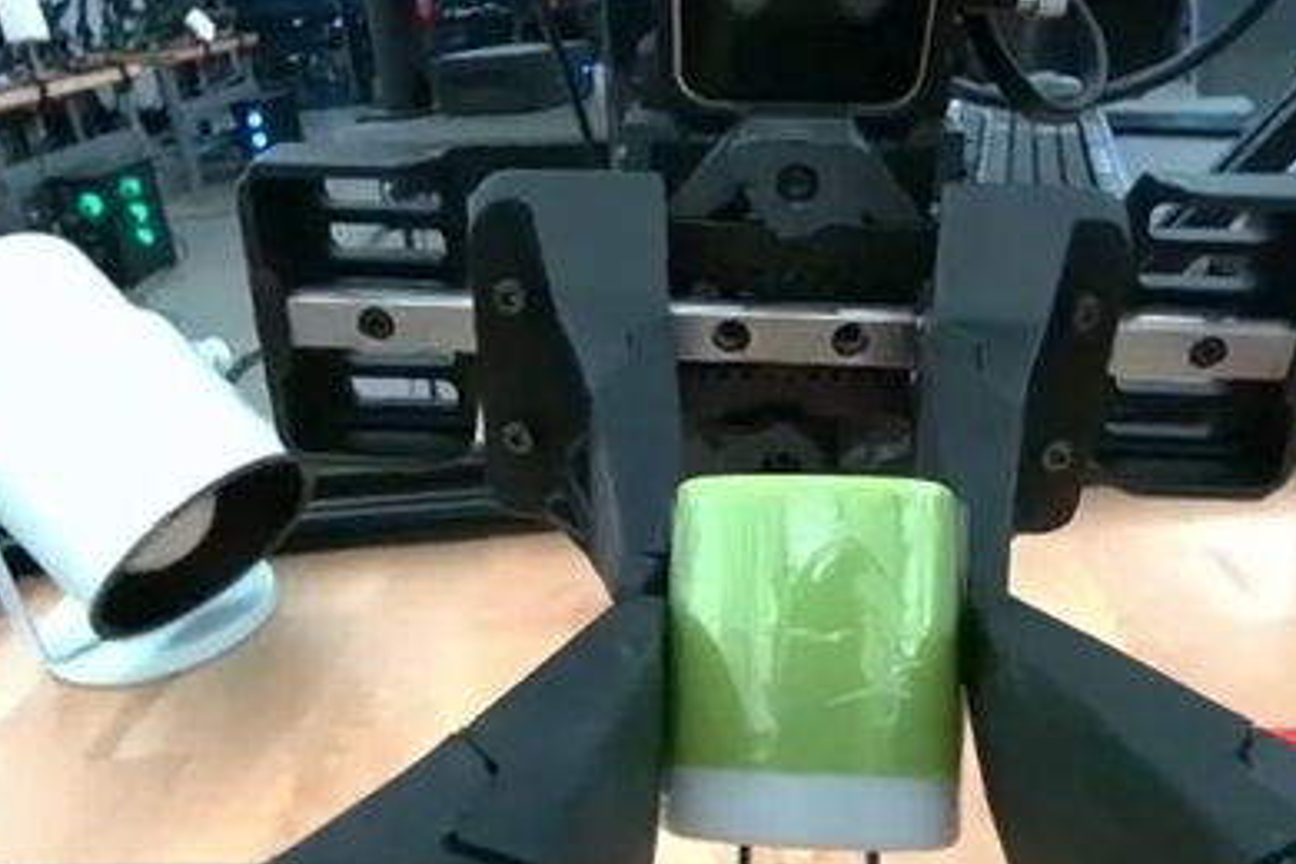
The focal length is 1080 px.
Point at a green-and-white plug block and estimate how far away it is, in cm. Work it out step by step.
Location: (815, 662)
Opposite edges: (811, 844), (817, 476)
Apparent span = √((817 − 811)² + (844 − 476)²) = 368 px
Actual span ≈ 3.4 cm
Distance = focal length × actual span / apparent span = 1080 × 3.4 / 368 = 10.0 cm
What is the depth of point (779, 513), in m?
0.103
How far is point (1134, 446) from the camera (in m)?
0.198
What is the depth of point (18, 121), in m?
4.198
